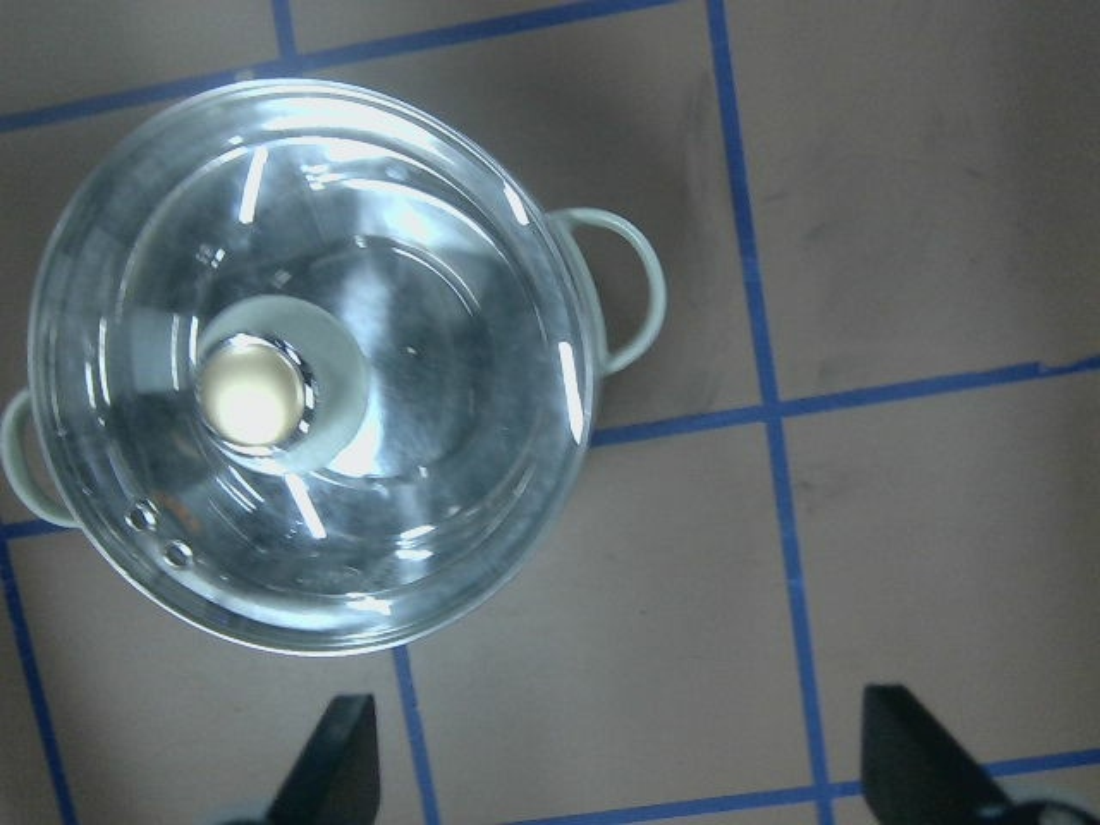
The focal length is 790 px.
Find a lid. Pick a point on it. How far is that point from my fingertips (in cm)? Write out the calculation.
Where the fingertips would meet: pixel (614, 705), depth ≈ 16.0 cm
Lid: pixel (315, 382), depth ≈ 28.7 cm
Ahead = object depth - fingertip depth = 28.7 - 16.0 = 12.7 cm
Right of the fingertips ≈ -9.9 cm
Down from the fingertips ≈ -6.9 cm
Distance = √(ahead² + right² + down²) = √(12.7² + (-9.9)² + (-6.9)²) = 17.5 cm
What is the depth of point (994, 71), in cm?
43.6
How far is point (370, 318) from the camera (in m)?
0.423
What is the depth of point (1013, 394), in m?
0.456
